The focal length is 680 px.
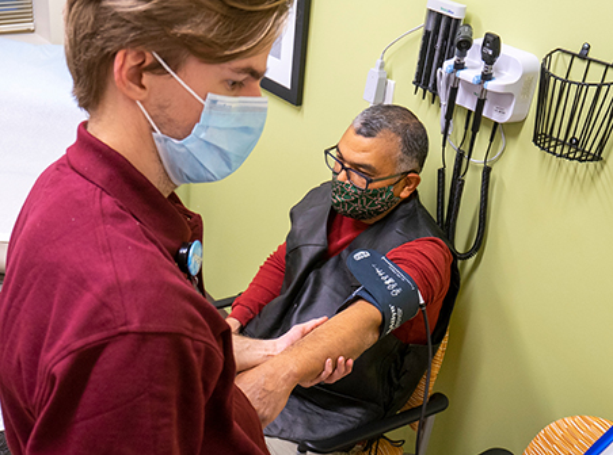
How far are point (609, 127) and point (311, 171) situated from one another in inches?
40.7

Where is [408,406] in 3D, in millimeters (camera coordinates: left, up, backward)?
(-245, -439, -1735)

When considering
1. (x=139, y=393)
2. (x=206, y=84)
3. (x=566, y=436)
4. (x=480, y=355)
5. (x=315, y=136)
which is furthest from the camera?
(x=315, y=136)

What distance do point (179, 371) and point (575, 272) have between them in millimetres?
1067

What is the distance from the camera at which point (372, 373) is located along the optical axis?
1562mm

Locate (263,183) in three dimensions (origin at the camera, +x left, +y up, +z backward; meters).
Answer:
(0.16, 0.16, -2.48)

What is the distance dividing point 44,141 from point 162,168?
211 centimetres

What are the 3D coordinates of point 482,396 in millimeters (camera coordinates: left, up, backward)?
(-432, -420, -1788)

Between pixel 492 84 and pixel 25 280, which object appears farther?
pixel 492 84

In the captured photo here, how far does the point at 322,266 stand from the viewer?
173 centimetres

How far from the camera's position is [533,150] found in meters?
1.50

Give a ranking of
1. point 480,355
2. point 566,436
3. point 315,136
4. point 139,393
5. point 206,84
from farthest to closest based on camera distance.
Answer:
point 315,136 → point 480,355 → point 566,436 → point 206,84 → point 139,393

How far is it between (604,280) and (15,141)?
2.20m

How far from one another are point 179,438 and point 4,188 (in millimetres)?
1953

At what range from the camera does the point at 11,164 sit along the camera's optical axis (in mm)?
2523

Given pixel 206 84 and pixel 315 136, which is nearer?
pixel 206 84

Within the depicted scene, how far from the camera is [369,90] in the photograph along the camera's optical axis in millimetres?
1820

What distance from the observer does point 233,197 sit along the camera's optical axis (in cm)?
271

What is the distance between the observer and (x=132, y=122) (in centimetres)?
76

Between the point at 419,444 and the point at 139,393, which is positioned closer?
the point at 139,393

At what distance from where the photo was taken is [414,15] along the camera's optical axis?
169 cm

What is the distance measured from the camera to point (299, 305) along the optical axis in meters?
1.73

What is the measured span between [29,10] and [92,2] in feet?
9.96
